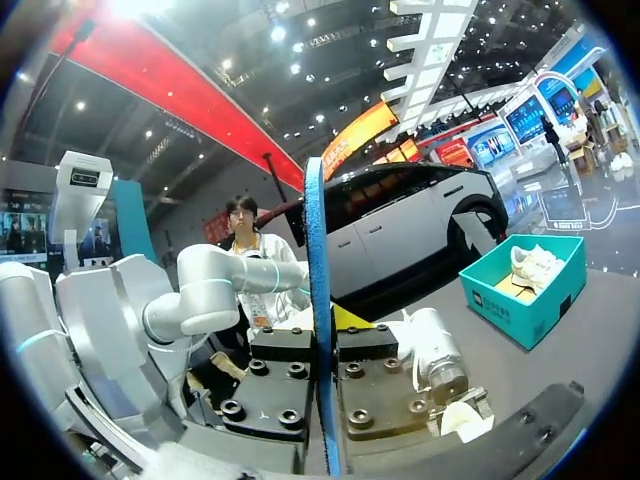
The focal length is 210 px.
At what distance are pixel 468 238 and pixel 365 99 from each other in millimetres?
5760

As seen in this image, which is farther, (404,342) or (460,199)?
(460,199)

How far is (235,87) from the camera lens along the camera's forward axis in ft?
13.562

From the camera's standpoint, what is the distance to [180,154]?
4.786m

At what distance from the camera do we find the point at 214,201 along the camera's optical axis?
6.033 metres

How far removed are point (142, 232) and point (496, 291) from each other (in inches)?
114.62

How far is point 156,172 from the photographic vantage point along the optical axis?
4.730 metres

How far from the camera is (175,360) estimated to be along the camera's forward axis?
0.409m

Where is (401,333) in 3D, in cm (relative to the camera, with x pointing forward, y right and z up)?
(43.1, 18.0, -24.2)

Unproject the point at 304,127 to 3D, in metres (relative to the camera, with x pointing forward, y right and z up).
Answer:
(6.281, -0.644, 3.319)

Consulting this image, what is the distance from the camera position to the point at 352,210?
265.4 centimetres

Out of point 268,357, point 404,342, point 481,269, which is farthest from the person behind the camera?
point 481,269

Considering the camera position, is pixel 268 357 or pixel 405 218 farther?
pixel 405 218

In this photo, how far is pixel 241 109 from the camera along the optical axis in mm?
4526

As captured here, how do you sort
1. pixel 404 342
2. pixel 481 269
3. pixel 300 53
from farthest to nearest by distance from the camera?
pixel 300 53 → pixel 481 269 → pixel 404 342

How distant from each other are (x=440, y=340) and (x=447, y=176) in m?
2.627

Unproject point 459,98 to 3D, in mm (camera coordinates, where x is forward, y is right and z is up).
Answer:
(5507, 4978, 4853)

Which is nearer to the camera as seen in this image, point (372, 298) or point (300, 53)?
point (372, 298)

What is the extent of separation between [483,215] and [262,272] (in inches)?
115.08

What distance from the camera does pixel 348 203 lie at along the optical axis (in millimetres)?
2666

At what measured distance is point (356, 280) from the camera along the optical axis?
2598 millimetres

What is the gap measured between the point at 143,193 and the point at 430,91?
10.220 m

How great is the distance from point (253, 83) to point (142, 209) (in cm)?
421.3
